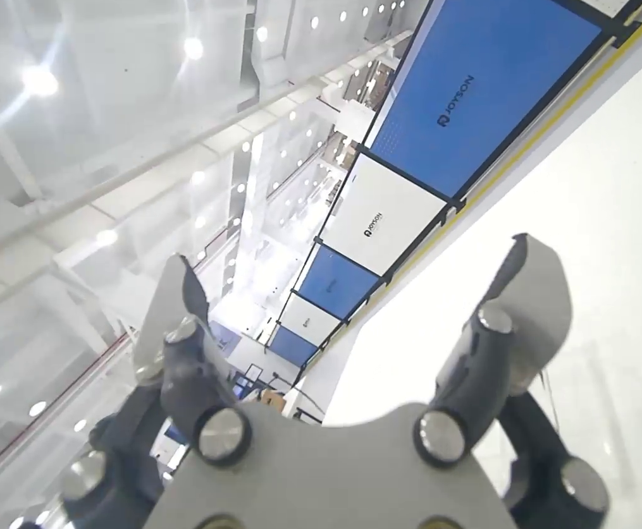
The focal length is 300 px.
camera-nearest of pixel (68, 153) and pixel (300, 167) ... Pixel (68, 153)
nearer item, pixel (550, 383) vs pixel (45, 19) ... Pixel (550, 383)
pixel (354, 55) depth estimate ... 898cm
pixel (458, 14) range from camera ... 159cm
